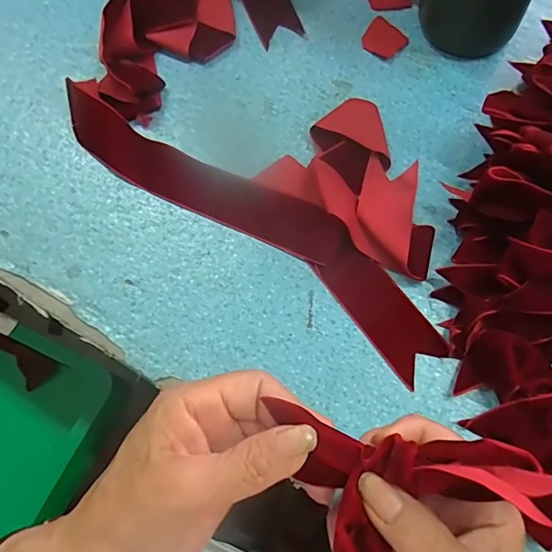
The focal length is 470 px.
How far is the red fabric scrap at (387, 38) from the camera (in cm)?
39.0
